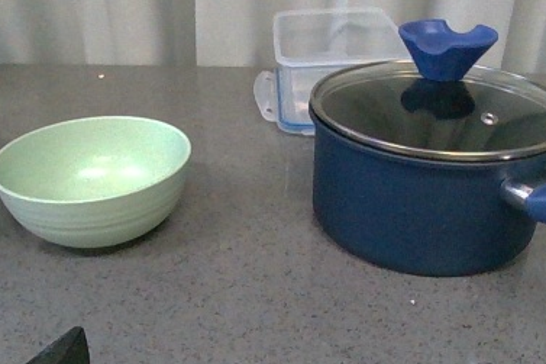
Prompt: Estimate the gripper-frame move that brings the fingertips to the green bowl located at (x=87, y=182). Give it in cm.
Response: left: 14.7, down: 13.1, forward: 32.1

